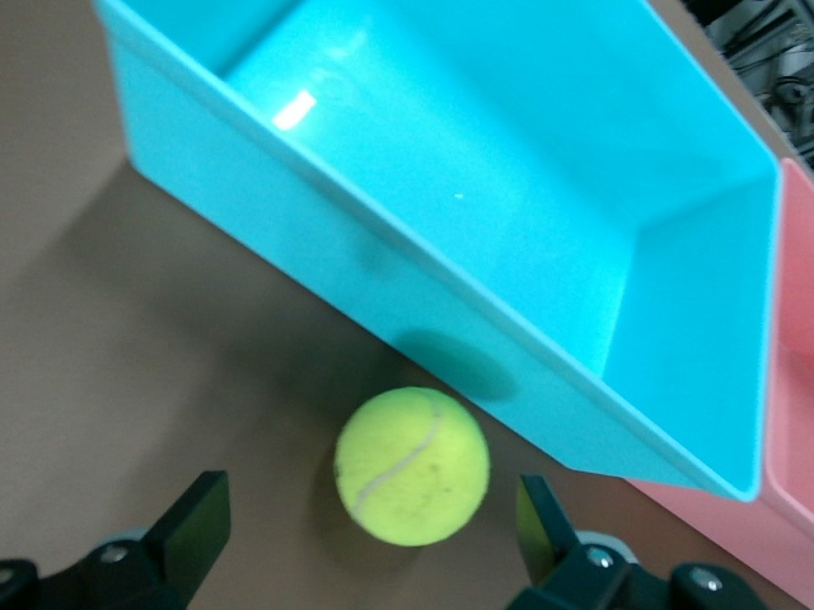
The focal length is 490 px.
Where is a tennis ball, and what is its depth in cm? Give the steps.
Pixel: (411, 467)
Edge pixels: (355, 523), (467, 411)
Size in the image = √((467 - 355)² + (523 - 411)²) = 158 px
Physical size ≈ 6.6 cm
Distance = focal length × physical size / size in the image = 490 × 6.6 / 158 = 20.5 cm
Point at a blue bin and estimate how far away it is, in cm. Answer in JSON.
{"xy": [509, 165], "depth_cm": 34.7}
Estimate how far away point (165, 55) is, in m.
0.14
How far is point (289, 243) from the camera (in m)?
0.21
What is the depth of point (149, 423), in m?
0.20
